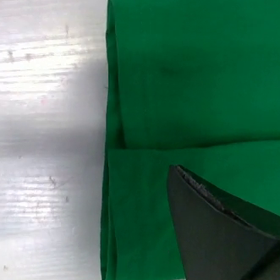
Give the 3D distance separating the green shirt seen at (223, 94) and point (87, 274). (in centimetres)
About 15.0 cm
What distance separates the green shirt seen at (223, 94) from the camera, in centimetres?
About 21.1 cm
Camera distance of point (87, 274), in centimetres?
About 22.8 cm
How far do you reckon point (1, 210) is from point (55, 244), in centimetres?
About 4.3 cm
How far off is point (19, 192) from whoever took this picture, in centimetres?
About 21.0 cm
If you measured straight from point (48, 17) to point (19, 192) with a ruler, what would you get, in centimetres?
About 11.3 cm
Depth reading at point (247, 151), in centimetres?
About 21.6 cm
